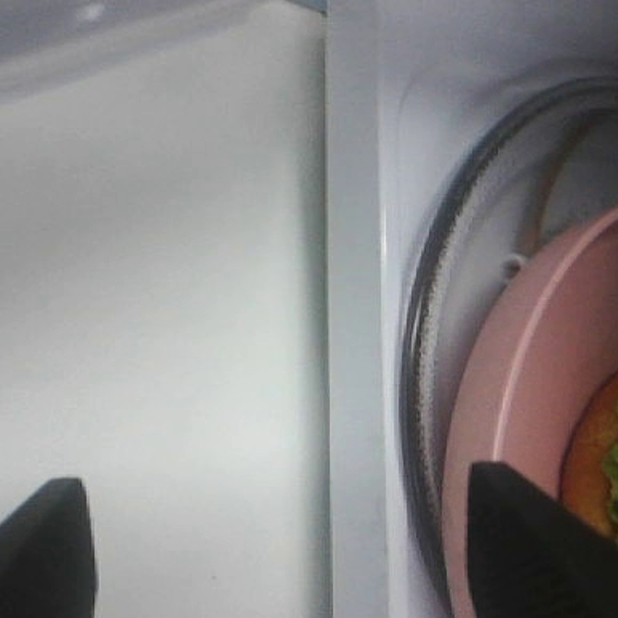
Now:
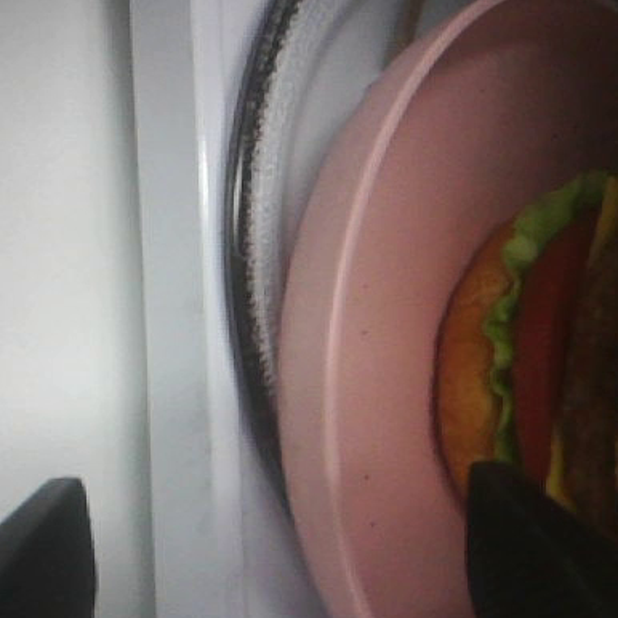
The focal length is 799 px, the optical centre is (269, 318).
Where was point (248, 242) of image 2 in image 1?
[419, 396]
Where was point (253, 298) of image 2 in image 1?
[422, 434]
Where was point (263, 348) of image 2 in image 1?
[428, 476]
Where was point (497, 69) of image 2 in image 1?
[611, 254]
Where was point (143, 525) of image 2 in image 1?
[318, 605]
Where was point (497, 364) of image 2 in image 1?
[613, 497]
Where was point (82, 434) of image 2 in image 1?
[277, 530]
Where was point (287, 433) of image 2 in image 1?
[449, 545]
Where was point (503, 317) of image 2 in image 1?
out of view
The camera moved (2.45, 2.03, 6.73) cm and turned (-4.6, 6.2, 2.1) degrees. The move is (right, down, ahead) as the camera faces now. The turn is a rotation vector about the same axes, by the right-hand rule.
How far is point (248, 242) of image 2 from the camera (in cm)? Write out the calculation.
Match in image 1: (419, 396)
Lens distortion: small
With the camera's turn undone = (419, 396) rotated by (4.6, -6.2, -2.1) degrees = (332, 327)
Disparity in y = 327 - 242 = 85 px
Pixels from centre = 327 - 318 = 9 px
Depth = (focal length * move down - pixels from centre * move ahead) / disparity = (799 * 2.03 - 9 * 6.73) / 85 = (1621.97 - 60.57) / 85 = 1561.4 / 85 = 18.4 cm
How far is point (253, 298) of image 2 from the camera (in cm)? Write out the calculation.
Match in image 1: (422, 434)
Lens distortion: small
With the camera's turn undone = (422, 434) rotated by (4.6, -6.2, -2.1) degrees = (336, 364)
Disparity in x = 336 - 253 = 83 px
Pixels from centre = 336 - 269 = 67 px
Depth = (focal length * move right - pixels from centre * move ahead) / disparity = (799 * 2.45 - 67 * 6.73) / 83 = (1957.55 - 450.91) / 83 = 1506.64 / 83 = 18.2 cm
